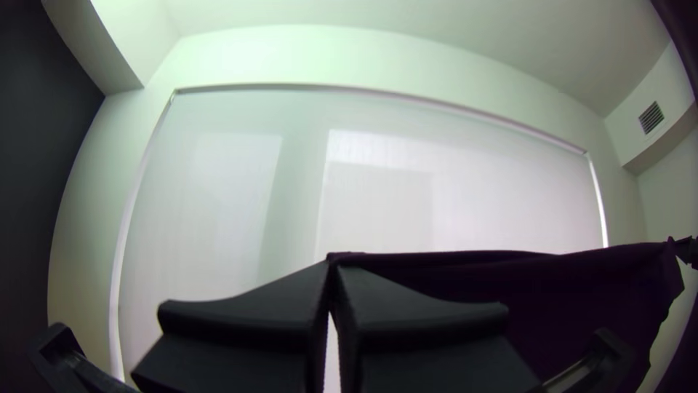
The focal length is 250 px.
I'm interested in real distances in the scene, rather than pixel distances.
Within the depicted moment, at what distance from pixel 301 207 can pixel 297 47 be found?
68.8cm

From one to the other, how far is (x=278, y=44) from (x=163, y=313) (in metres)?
1.113

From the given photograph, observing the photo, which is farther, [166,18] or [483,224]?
[166,18]

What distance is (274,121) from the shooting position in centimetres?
74.9

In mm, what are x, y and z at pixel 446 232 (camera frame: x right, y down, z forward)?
(313, 85, 628)

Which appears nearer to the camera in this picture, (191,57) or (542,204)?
(542,204)

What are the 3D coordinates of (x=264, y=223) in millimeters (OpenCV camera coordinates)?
(-175, 57, 637)

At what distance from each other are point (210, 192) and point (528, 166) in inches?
42.26

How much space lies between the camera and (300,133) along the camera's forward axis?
0.731m

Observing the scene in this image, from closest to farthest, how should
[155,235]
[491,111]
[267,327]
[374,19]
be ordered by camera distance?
[267,327] → [155,235] → [491,111] → [374,19]

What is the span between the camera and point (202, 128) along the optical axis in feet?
2.443

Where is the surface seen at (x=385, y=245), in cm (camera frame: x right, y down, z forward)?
(13.7, 11.2, 62.0)

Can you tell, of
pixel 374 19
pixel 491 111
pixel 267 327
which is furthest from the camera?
pixel 374 19

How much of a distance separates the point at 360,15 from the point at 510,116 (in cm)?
77.1

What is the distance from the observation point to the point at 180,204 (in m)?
0.650

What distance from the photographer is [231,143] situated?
2.365ft

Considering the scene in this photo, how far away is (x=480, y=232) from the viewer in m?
0.624

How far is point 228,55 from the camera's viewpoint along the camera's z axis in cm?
88.3

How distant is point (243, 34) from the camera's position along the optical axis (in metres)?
0.944

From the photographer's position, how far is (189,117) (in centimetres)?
76.5

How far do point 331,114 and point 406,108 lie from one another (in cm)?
25.2

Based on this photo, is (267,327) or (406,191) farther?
(406,191)

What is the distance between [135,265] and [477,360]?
2.796 feet
